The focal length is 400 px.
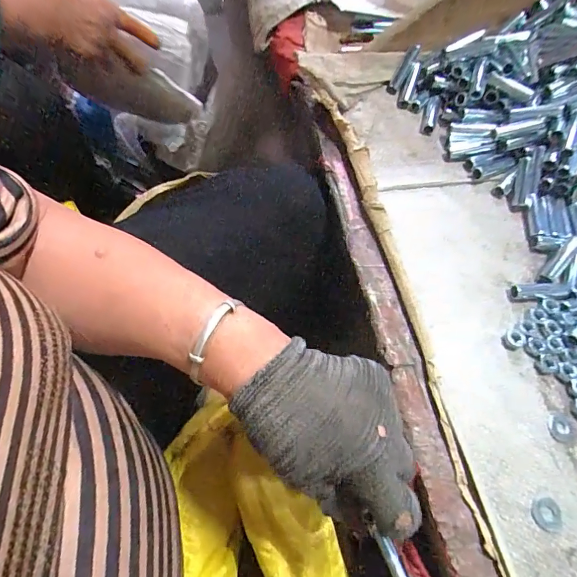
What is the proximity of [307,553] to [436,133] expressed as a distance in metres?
0.40

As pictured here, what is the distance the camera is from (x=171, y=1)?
0.54 metres

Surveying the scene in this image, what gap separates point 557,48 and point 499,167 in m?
0.11

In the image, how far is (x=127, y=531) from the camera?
251 mm

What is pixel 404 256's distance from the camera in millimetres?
331

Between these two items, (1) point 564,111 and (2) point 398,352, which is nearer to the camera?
(2) point 398,352

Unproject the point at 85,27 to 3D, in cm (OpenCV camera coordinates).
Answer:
(-23.9, -30.6, 47.0)

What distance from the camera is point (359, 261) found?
0.34 m

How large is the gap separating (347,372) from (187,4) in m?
0.56

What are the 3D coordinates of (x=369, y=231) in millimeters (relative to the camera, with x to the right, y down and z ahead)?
(70, -49, 346)

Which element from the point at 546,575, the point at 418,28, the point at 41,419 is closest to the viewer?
the point at 41,419

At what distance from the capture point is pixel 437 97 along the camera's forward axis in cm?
39.6

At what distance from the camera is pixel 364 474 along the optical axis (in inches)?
8.18

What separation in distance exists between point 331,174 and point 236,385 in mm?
225

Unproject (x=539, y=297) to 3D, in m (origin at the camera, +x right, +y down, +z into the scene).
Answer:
(0.200, 0.007, 0.319)

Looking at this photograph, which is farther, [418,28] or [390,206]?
[418,28]

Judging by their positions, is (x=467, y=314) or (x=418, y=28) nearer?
(x=467, y=314)

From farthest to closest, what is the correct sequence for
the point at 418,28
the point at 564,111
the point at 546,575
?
1. the point at 418,28
2. the point at 564,111
3. the point at 546,575

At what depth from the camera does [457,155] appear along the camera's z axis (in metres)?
0.38

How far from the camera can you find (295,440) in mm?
222

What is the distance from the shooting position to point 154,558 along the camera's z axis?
0.862 feet

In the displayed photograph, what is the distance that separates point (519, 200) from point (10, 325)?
0.39 m

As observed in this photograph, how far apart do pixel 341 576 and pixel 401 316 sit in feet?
0.74
